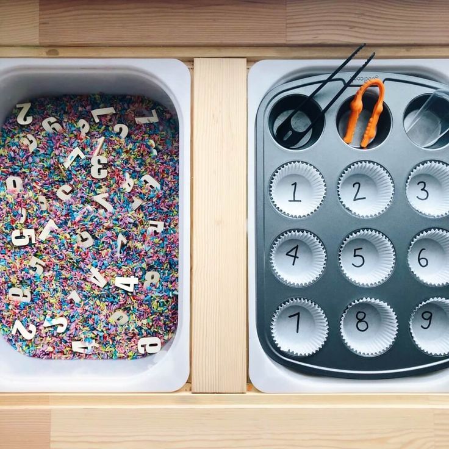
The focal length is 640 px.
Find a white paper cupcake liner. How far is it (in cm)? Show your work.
Position in the image: (299, 328)
Edge pixels: (287, 301), (311, 354)
Size in the image = √((311 - 287)² + (354 - 301)²) = 58 px
Physical size ≈ 7.1 cm
Distance from the camera = focal length · physical size / size in the image = 640 · 7.1 / 58 = 78.3 cm
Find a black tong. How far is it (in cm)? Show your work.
Position in the image: (287, 127)
Edge pixels: (279, 144), (373, 52)
Size in the image = √((373 - 279)² + (144 - 52)²) = 132 px
Physical size ≈ 16.2 cm
Distance from the camera = focal length · physical size / size in the image = 640 · 16.2 / 132 = 78.5 cm
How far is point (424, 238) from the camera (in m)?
0.784
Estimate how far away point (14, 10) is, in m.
0.770
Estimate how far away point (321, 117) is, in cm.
77.5
